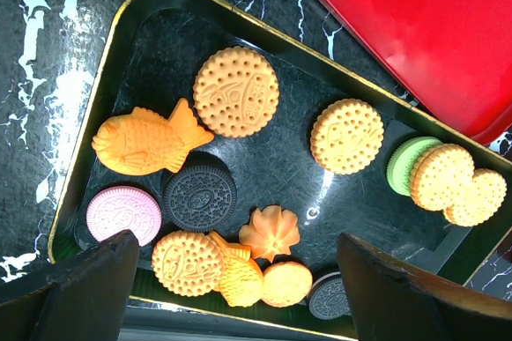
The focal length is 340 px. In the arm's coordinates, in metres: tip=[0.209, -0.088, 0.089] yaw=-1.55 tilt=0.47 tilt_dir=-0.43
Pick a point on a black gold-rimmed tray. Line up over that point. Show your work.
Black gold-rimmed tray: pixel (173, 25)
Going straight down, the gripper lands at: (217, 180)
Offset right in the picture ≈ -0.020 m
Offset up in the picture ≈ 0.084 m
Picture right, in the arm's axes = (cos(yaw), sin(yaw)) = (cos(-1.55), sin(-1.55)) = (0.021, -1.000)
Picture up, in the arm's axes = (-sin(yaw), cos(yaw)) = (1.000, 0.021)
Move = offset right × picture right + offset up × picture up = -0.020 × (0.021, -1.000) + 0.084 × (1.000, 0.021) = (0.084, 0.022) m
New position = tip + move = (0.209, -0.088) + (0.084, 0.022) = (0.293, -0.066) m
Length of the move = √(0.084² + 0.022²) = 0.087 m
Lined up to begin with (within 0.02 m)? 0.087 ≥ 0.02, so no
